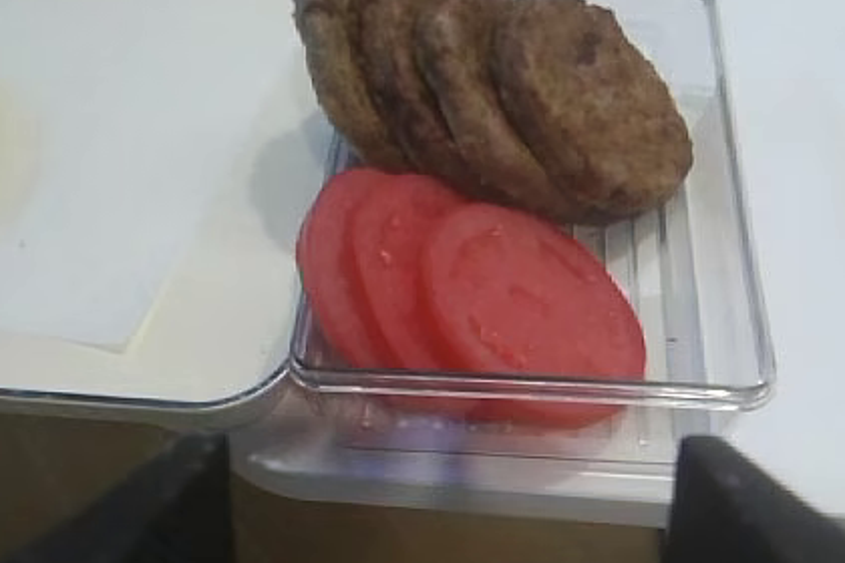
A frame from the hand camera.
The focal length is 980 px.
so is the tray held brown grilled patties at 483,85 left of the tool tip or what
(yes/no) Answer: No
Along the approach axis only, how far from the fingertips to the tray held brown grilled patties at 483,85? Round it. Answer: Estimated 9 inches.
